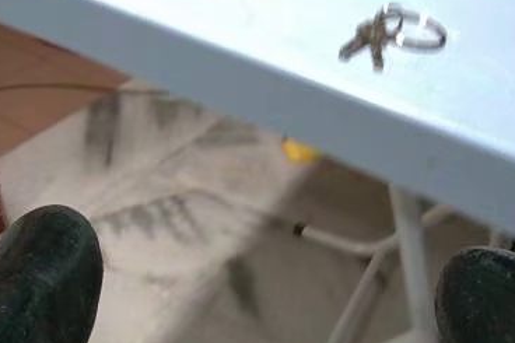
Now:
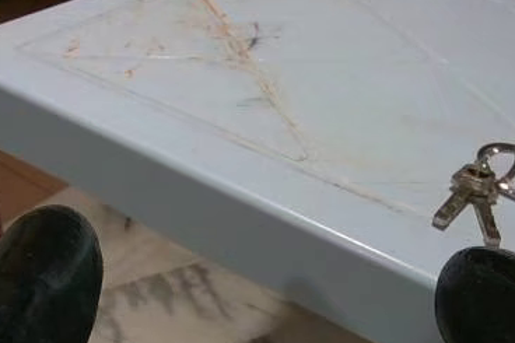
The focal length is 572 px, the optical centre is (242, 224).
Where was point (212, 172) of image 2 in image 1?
[185, 27]
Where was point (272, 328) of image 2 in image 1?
[245, 249]
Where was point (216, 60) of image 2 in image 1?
out of view
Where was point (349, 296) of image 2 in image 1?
[284, 108]
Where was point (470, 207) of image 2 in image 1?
[366, 48]
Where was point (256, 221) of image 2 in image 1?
[218, 60]
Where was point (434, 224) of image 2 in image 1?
[340, 60]
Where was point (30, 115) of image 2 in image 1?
out of view
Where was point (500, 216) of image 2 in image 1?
[390, 54]
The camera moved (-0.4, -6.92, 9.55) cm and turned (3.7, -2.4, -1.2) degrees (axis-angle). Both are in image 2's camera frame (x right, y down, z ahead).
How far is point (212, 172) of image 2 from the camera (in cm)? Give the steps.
In image 1: (185, 27)
Lens distortion: small
Without the rotation = (185, 27) rotated by (-3.7, 2.4, 1.2) degrees = (214, 67)
Shift in y = 67 − 172 = -105 px
Pixels from centre = 67 − 224 = -157 px
Depth = (focal length × move down − pixels from centre × move ahead) / shift = (572 × (-6.92) − (-157) × 9.55) / (-105) = (-3958.24 − (-1499.35)) / (-105) = -2458.89 / (-105) = 23.4 cm
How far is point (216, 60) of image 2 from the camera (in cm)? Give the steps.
In image 1: out of view, so can't triangulate
Estimated depth ≈ 31.1 cm
